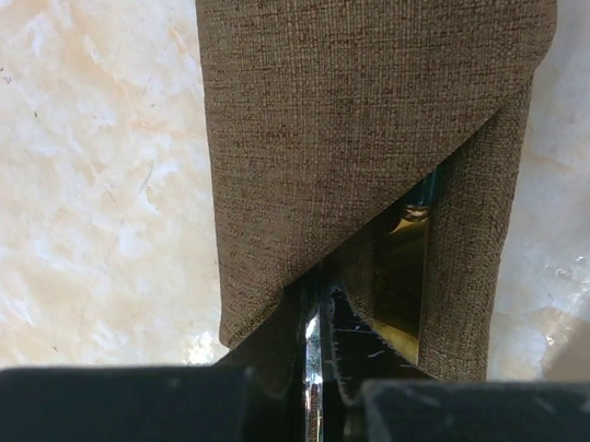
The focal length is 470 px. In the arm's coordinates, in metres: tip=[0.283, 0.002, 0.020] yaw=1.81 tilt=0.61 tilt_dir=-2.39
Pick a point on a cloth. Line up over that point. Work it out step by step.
Cloth: pixel (369, 59)
Where the gripper would land: (325, 274)
Gap right in the image: about 0.017 m
Gap up in the image: about 0.068 m
Image right, in the arm's axes = (cos(yaw), sin(yaw)) = (cos(1.81), sin(1.81)) = (-0.237, 0.972)
Image up, in the arm's axes = (-sin(yaw), cos(yaw)) = (-0.972, -0.237)
Move = gap right * image right + gap up * image up = 0.017 * (-0.237, 0.972) + 0.068 * (-0.972, -0.237) = (-0.070, 0.000) m
Target = tip + move = (0.283, 0.002) + (-0.070, 0.000) = (0.213, 0.002) m
Distance to move = sqrt((-0.070)^2 + 0.000^2) = 0.070 m
Lined up before the move (within 0.02 m)? 0.070 >= 0.02, so no
